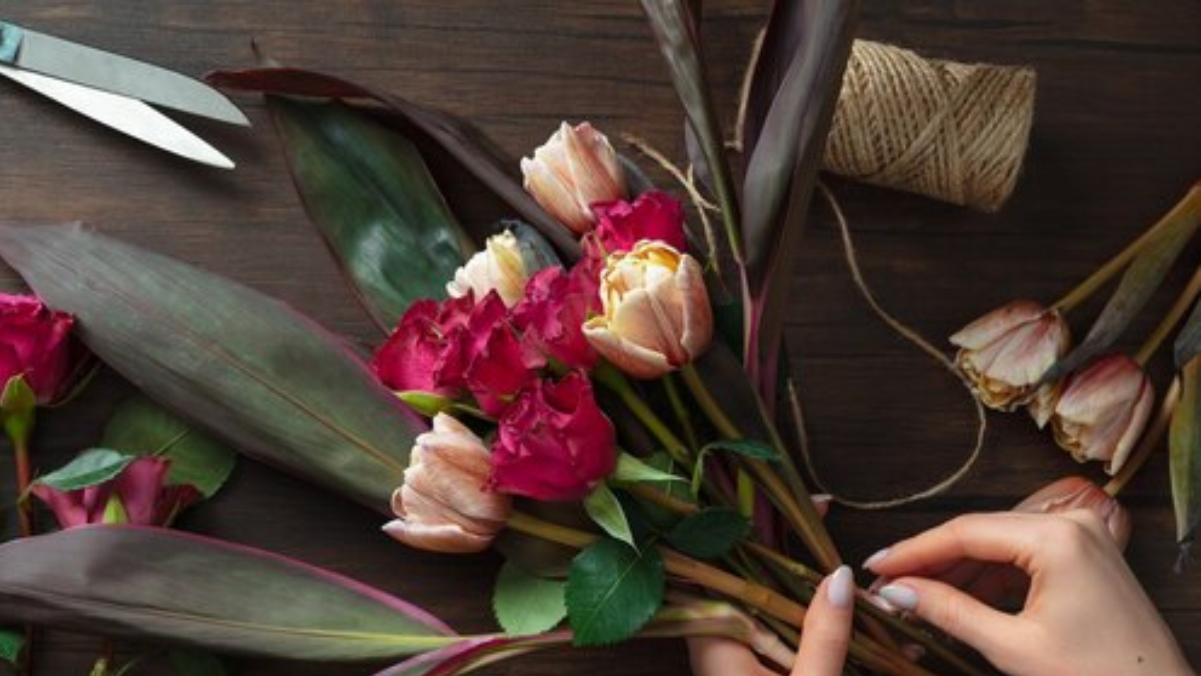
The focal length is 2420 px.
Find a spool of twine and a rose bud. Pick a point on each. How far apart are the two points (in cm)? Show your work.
Spool of twine: pixel (931, 124), depth ≈ 112.7 cm
Rose bud: pixel (119, 497), depth ≈ 110.1 cm
Difference in the image plane ≈ 41.2 cm
Depth difference = 112.7 − 110.1 = 2.6 cm
Straight-line distance = √(difference in the image plane² + depth difference²) = √(41.2² + 2.6²) = 41.3 cm
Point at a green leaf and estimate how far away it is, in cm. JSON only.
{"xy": [177, 594], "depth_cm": 104.0}
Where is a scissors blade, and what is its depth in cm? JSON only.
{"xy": [117, 115], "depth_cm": 115.1}
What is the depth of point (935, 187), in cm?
115.4
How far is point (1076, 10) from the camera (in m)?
1.198
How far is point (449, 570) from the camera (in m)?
1.153
